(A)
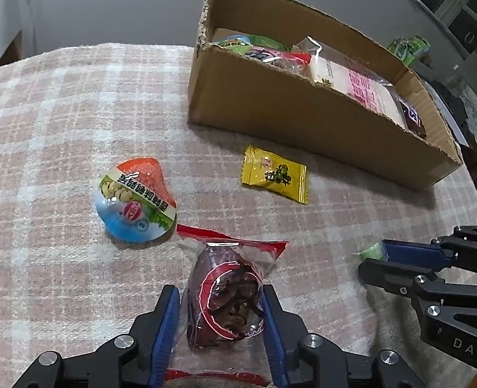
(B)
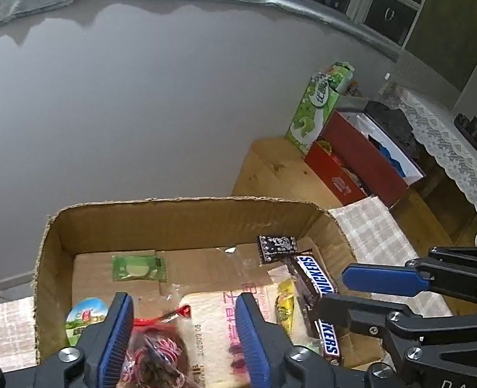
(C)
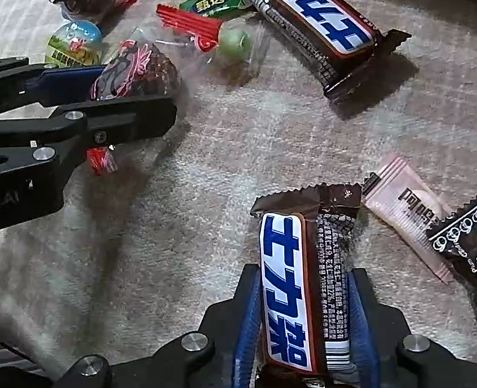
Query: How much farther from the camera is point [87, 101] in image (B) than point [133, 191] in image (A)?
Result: 37.6 centimetres
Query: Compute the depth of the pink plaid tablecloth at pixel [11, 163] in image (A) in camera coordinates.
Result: approximately 12.0 centimetres
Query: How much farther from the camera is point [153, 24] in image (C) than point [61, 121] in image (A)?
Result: 4.0 centimetres
